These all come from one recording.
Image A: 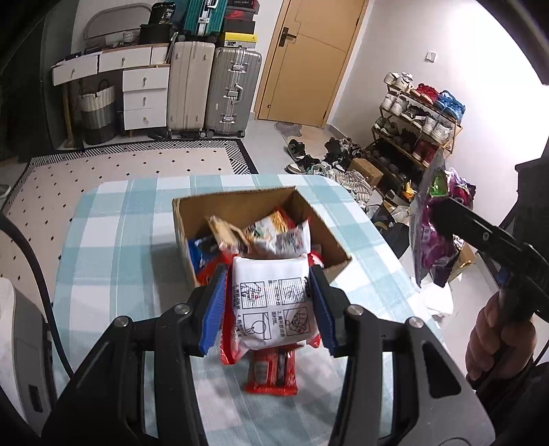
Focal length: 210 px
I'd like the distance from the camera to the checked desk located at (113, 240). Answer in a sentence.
It's 30.1 cm away.
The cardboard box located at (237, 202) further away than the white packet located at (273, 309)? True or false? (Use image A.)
True.
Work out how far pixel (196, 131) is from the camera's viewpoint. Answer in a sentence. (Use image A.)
It's 149.7 cm away.
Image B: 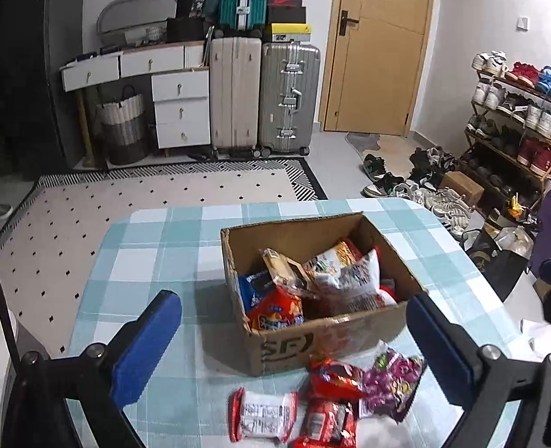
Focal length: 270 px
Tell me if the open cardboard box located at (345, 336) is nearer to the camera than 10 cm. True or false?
False.
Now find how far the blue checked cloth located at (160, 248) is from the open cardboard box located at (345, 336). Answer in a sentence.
My estimate is 33.7 cm.
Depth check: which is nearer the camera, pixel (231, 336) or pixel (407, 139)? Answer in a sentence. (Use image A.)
It looks like pixel (231, 336) is nearer.
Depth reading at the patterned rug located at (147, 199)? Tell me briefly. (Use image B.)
Estimated at 131.7 cm.
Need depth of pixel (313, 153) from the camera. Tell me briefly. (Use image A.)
177.8 cm from the camera.
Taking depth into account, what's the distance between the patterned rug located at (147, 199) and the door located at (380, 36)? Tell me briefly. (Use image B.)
~210.5 cm
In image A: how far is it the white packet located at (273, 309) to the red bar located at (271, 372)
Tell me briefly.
Roughly 18.2 cm.
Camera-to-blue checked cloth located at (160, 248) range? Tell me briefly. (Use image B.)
44.2 cm.
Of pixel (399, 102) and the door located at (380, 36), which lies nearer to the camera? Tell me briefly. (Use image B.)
The door located at (380, 36), it seems.
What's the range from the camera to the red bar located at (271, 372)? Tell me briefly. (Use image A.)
Somewhere near 20.7 cm.
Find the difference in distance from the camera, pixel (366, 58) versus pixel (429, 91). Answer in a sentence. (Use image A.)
I'd say 62.9 cm.
